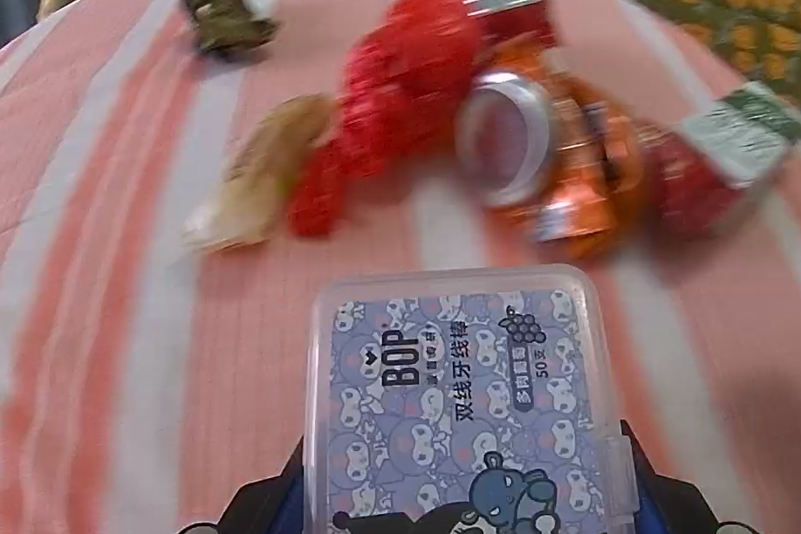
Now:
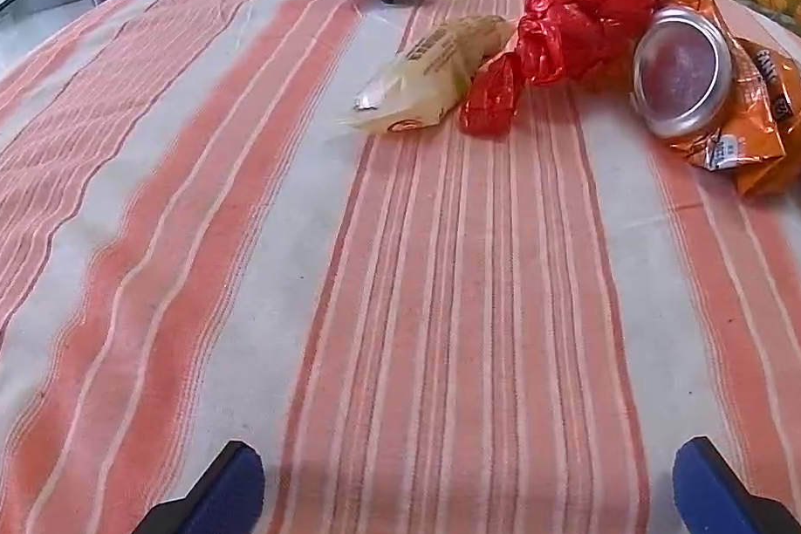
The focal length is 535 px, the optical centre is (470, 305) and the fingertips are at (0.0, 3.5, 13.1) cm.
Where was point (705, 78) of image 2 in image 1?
[524, 152]
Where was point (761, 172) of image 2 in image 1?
[589, 240]
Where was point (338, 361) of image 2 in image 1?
[209, 508]
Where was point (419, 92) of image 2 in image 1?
[241, 218]
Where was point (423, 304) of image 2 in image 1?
[271, 442]
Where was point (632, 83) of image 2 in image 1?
[456, 152]
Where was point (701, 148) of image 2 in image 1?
[529, 217]
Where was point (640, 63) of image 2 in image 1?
[463, 132]
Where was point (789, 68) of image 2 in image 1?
[623, 119]
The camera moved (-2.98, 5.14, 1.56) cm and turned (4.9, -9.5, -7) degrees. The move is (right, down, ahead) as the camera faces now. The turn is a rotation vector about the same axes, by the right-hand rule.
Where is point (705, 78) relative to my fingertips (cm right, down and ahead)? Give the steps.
Same point in image 1: (524, 152)
Lens distortion: too large to triangulate
Depth ≈ 18.3 cm
Right of the camera ≈ 9.3 cm
Down from the camera ≈ -9.0 cm
From the fingertips = (right, down, depth) − fingertips = (9.3, -9.0, 18.3) − (0.0, 3.5, 13.1) = (9.3, -12.5, 5.2) cm
Between the fingers? no
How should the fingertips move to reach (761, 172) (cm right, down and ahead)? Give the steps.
Same point in image 1: (589, 240)
Lens distortion: too large to triangulate
Depth ≈ 18.0 cm
Right of the camera ≈ 11.2 cm
Down from the camera ≈ -5.1 cm
From the fingertips = (right, down, depth) − fingertips = (11.2, -5.1, 18.0) − (0.0, 3.5, 13.1) = (11.2, -8.6, 4.9) cm
Between the fingers? no
